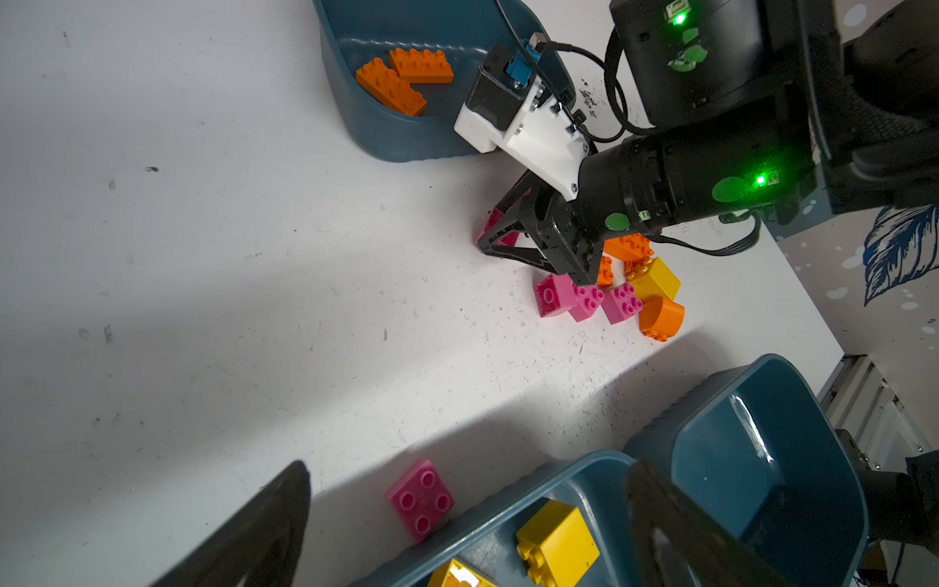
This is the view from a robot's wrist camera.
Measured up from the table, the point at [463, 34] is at 19 millimetres.
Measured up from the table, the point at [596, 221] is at 111 millimetres.
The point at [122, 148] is 0 millimetres above the table.
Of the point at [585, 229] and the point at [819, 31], the point at [585, 229] is lower.
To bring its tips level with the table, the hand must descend 154 millimetres.
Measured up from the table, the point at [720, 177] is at 175 millimetres.
